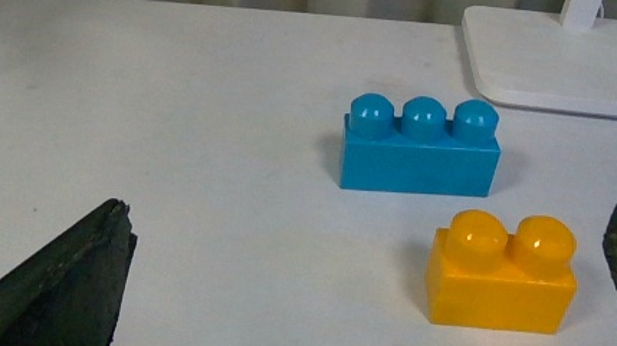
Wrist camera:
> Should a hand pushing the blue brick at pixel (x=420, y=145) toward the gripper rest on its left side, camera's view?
no
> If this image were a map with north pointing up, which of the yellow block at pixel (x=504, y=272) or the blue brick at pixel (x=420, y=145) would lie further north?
the blue brick
